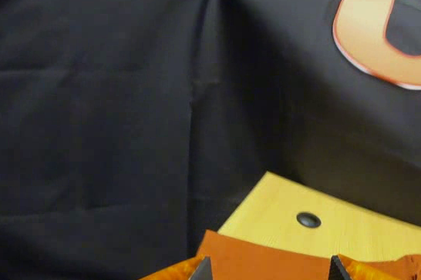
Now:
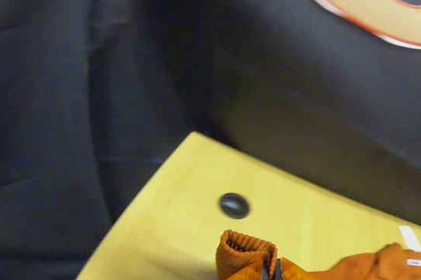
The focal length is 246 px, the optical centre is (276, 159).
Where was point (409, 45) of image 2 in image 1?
[419, 87]
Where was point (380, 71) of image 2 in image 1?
[404, 111]
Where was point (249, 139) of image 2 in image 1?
[313, 175]
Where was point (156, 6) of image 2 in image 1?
[237, 72]
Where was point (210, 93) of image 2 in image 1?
[284, 139]
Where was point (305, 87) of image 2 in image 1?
[355, 128]
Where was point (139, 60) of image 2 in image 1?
[225, 114]
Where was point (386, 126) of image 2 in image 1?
[416, 150]
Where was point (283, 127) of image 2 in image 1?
[341, 161]
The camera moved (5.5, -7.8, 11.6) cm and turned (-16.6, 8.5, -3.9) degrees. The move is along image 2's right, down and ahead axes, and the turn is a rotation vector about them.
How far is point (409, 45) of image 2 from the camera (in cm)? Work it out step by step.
Same point in image 1: (419, 87)
Lens distortion: too large to triangulate
Depth by eye ≈ 25.4 cm
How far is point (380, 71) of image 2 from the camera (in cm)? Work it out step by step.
Same point in image 1: (404, 111)
Lens distortion: too large to triangulate
Depth by eye ≈ 28.4 cm
